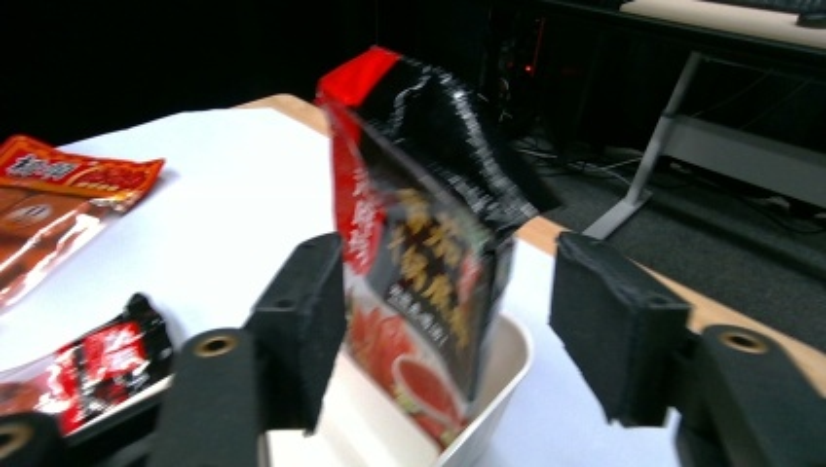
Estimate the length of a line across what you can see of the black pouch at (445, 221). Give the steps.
Real size ~ 14.6 cm
Edge pixels: (427, 66), (469, 420)
Size in pixels = sqrt((469 - 427)**2 + (420 - 66)**2) = 356 px
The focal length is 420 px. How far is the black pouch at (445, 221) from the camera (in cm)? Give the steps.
Depth = focal length * real size / size in pixels = 420 * 14.6 / 356 = 17.2 cm
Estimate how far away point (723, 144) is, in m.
1.368
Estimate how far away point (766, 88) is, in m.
1.431
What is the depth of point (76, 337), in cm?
31.2
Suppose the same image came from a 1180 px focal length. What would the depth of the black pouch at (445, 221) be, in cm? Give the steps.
Depth = focal length * real size / size in pixels = 1180 * 14.6 / 356 = 48.4 cm
